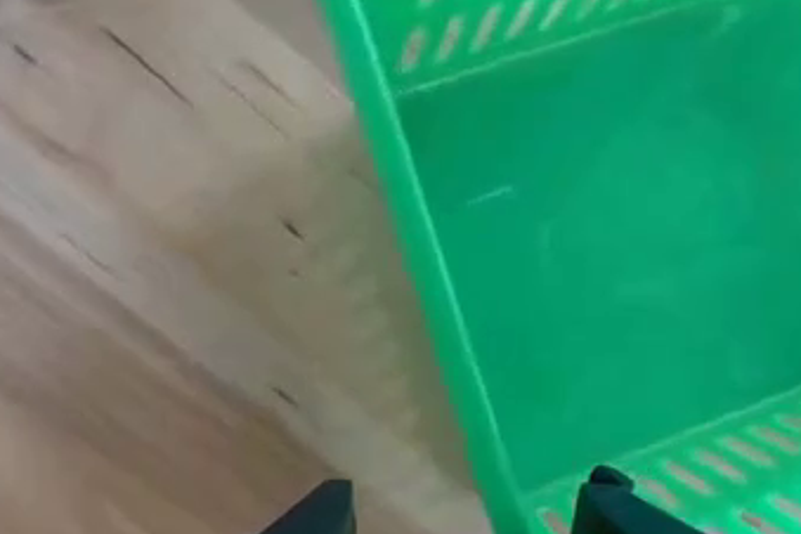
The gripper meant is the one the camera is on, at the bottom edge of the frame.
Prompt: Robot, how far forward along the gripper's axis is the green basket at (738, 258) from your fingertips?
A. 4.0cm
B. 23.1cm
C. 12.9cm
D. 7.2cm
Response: D

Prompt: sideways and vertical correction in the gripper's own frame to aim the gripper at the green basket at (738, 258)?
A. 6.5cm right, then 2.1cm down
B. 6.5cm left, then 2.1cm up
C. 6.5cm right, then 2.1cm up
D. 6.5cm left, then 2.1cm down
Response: C

